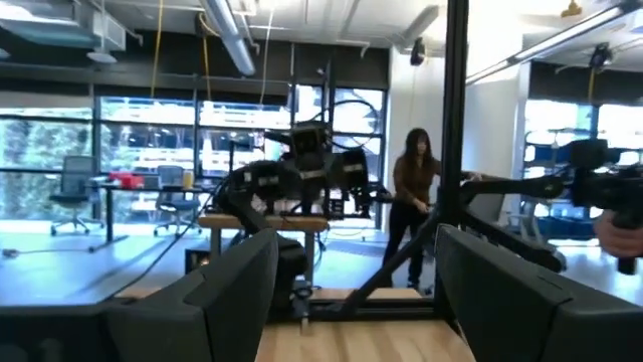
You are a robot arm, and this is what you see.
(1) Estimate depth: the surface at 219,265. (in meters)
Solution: about 0.08m
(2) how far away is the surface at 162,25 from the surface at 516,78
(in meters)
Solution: about 4.84m
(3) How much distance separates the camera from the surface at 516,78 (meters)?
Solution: about 4.46m
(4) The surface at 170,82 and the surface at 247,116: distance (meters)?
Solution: about 1.12m
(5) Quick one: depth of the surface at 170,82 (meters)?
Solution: about 4.42m
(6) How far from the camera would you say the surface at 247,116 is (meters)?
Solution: about 4.57m
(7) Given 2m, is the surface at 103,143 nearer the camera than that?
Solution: no
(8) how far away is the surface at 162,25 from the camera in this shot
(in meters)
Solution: about 4.25m
